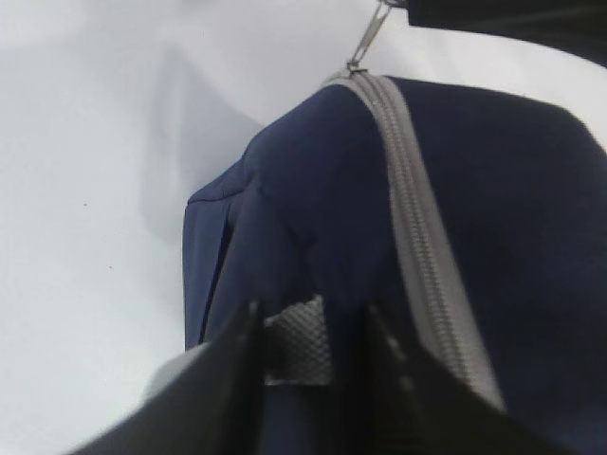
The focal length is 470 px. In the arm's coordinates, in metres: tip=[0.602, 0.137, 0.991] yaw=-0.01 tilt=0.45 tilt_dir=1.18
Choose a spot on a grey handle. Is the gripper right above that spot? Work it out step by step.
Grey handle: pixel (299, 352)
Spot straight below the gripper: (314, 350)
Gap right in the picture: about -0.007 m
Gap up in the picture: about 0.005 m
Picture right, in the arm's axes = (cos(yaw), sin(yaw)) = (cos(-0.01), sin(-0.01)) = (1.000, -0.010)
Picture up, in the arm's axes = (-sin(yaw), cos(yaw)) = (0.010, 1.000)
Move = gap right * picture right + gap up * picture up = -0.007 * (1.000, -0.010) + 0.005 * (0.010, 1.000) = (-0.007, 0.005) m
Target = tip + move = (0.602, 0.137) + (-0.007, 0.005) = (0.595, 0.142) m
Length of the move = sqrt((-0.007)^2 + 0.005^2) = 0.009 m
Lined up (within 0.02 m)? 0.009 < 0.02, so yes
